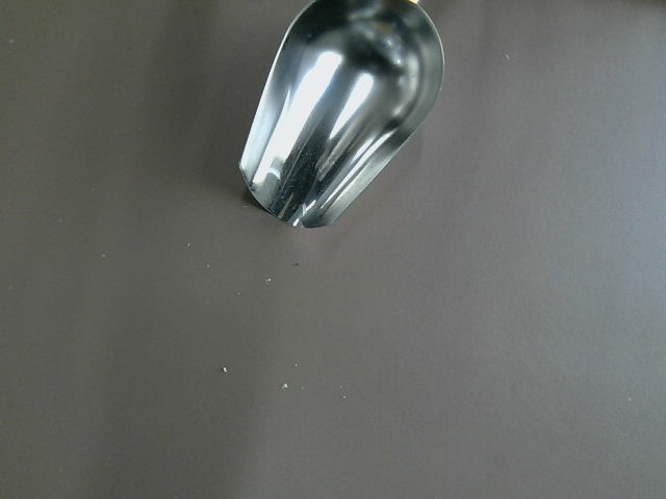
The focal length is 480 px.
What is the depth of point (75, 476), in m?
0.298
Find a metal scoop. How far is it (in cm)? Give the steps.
Location: (355, 82)
Opposite edges: (270, 72), (406, 140)
Apparent size = sqrt((406 - 270)^2 + (140 - 72)^2) = 152 px
Physical size: about 9.1 cm
Depth = focal length * physical size / apparent size = 480 * 9.1 / 152 = 28.7 cm
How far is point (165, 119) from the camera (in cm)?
31.8
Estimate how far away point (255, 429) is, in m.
0.304
